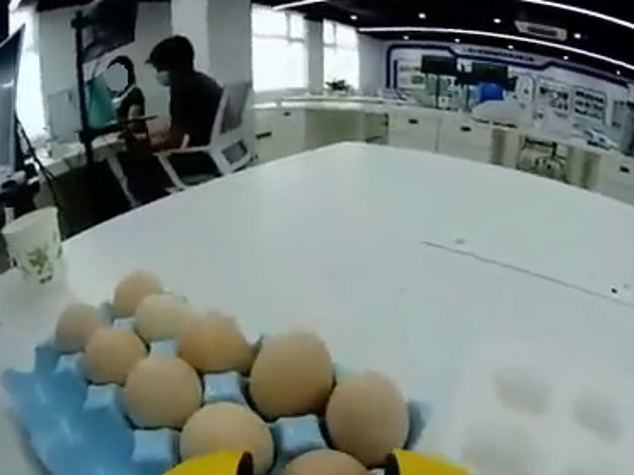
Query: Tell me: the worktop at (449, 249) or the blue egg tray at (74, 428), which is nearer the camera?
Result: The blue egg tray
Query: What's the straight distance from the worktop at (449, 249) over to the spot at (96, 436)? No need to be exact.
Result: 0.38 metres
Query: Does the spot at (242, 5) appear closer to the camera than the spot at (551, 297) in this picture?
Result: Nope
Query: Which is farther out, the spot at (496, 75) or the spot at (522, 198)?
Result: The spot at (496, 75)
